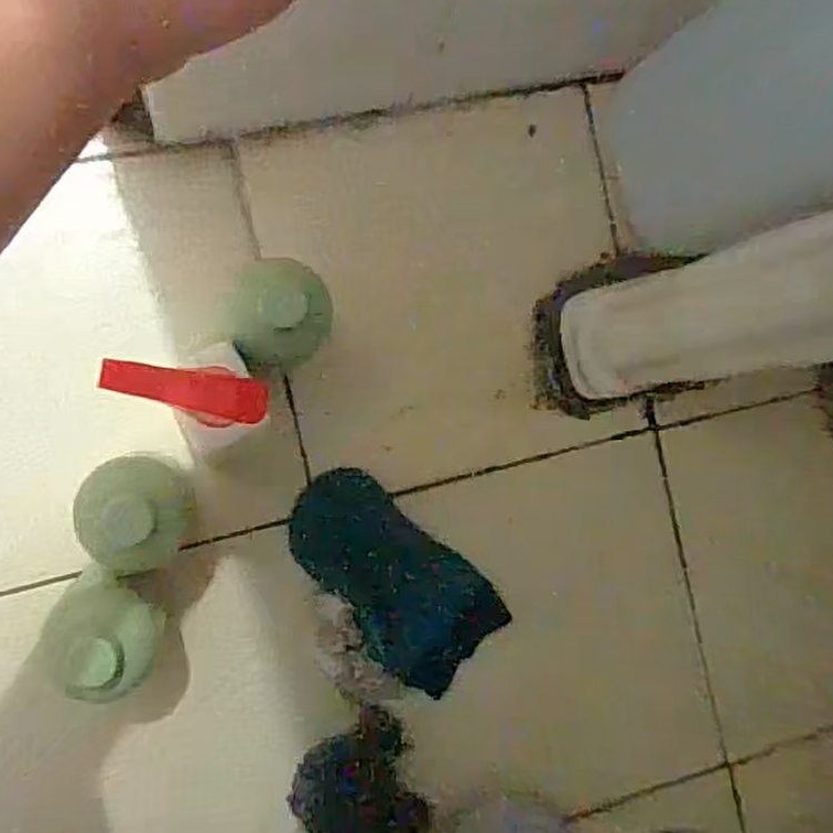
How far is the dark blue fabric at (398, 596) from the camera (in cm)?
58.0
